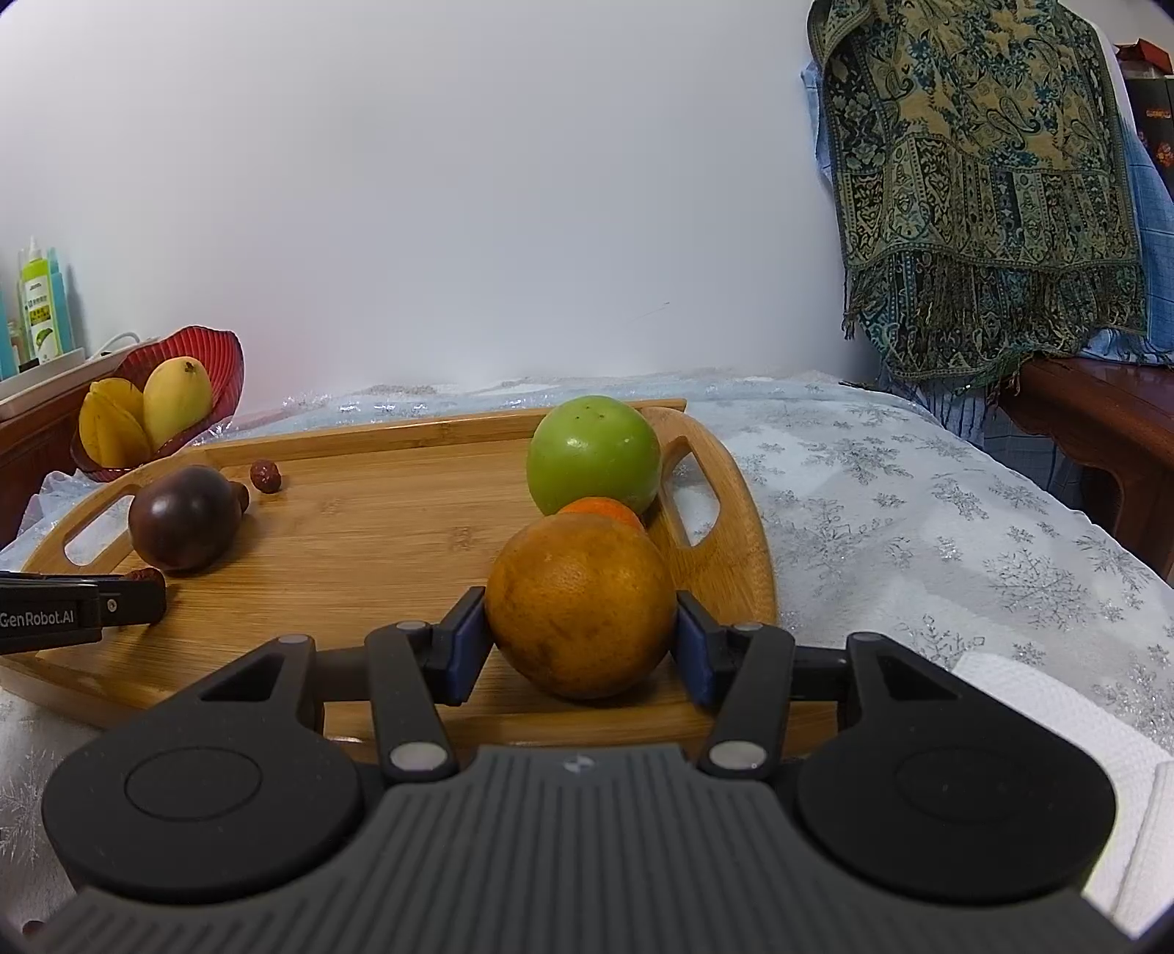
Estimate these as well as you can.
Please report the distance between the lens and the patterned green shawl. In mm, please.
479
Which is further off, the large orange at column 580, row 597 or the green apple?
green apple
how wide the large orange at column 580, row 597 is (mm)?
43
how far the patterned green shawl at column 988, row 236 from the large orange at column 580, row 597
In mm, please.
685
